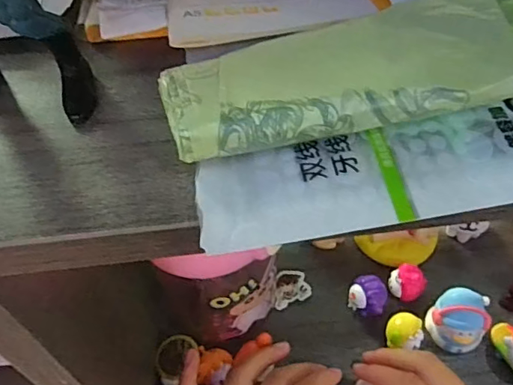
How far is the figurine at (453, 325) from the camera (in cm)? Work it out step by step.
Edge pixels: (424, 320), (491, 320)
Actual span ≈ 5.1 cm
Span in pixels = 491 − 424 = 67 px
Focal length ≈ 510 px
Depth = focal length × actual span ÷ span in pixels = 510 × 5.1 ÷ 67 = 38.8 cm
